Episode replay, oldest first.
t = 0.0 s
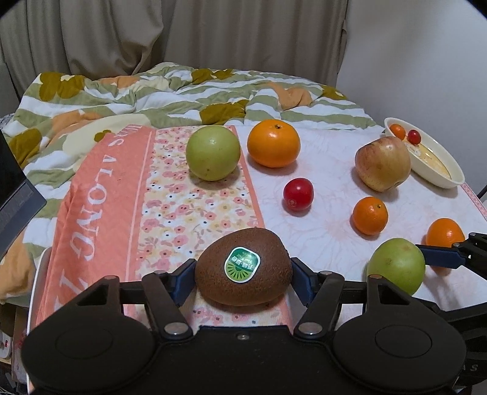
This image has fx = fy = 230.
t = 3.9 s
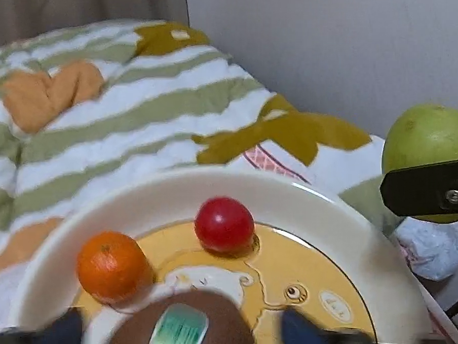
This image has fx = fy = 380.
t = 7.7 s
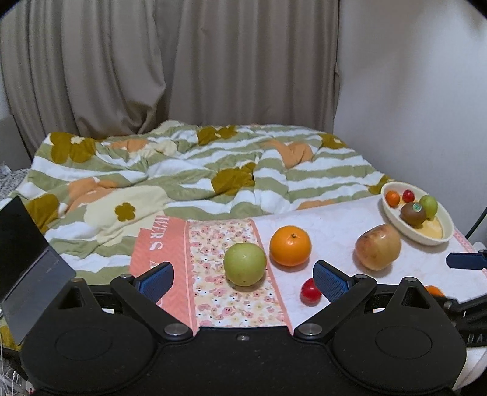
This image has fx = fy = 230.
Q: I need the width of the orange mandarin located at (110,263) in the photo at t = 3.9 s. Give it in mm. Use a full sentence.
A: The breadth of the orange mandarin located at (110,263) in the photo at t = 3.9 s is about 36 millimeters.
